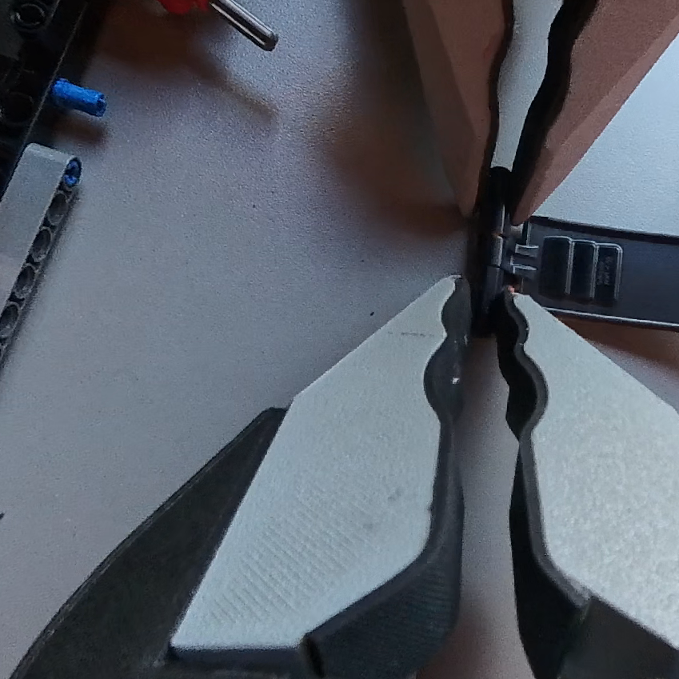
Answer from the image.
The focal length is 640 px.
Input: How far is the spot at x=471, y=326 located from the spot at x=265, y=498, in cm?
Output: 7.7 cm
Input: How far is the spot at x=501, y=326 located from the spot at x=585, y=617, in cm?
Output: 6.9 cm
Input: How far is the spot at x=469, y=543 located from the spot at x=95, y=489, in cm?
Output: 7.6 cm
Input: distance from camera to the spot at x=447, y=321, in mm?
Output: 121 mm
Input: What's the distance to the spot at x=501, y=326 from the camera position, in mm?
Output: 124 mm
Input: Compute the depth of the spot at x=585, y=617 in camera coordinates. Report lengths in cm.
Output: 6.3 cm
